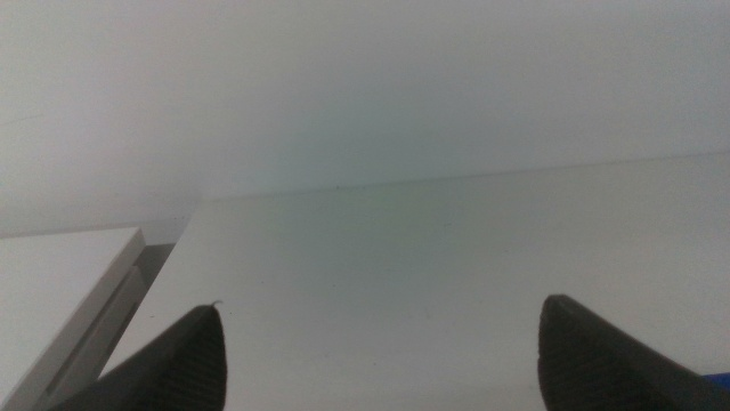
Is point (x=163, y=282) at a shallower depth than point (x=251, y=207)? Answer yes or no. Answer: Yes.
Point (x=589, y=290) vs point (x=643, y=215), which is nearer the lens? Answer: The nearer one is point (x=589, y=290).
Does point (x=643, y=304) lie farther from the camera than point (x=196, y=345)? Answer yes or no. Answer: Yes.
Depth of point (x=550, y=24) from the viewer? (in centimetres) Answer: About 56.9 cm from the camera.
Now find how far point (x=589, y=290) is from point (x=643, y=304). (in centimetres) Answer: Somewhere around 4.0 cm.
